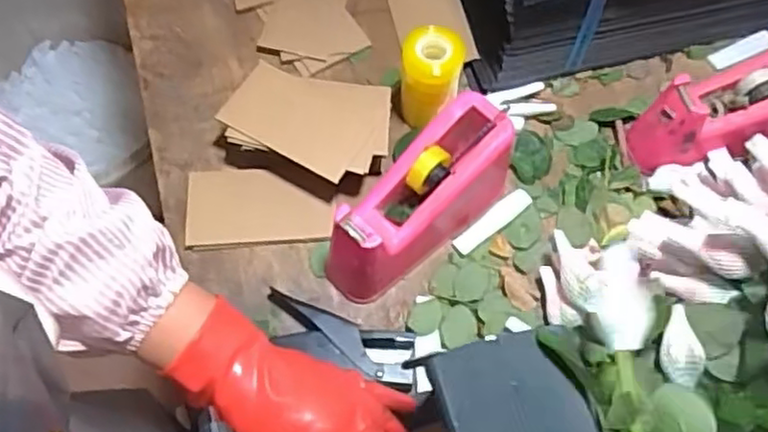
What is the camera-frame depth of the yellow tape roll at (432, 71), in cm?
68.5
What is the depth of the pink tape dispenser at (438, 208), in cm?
62.5
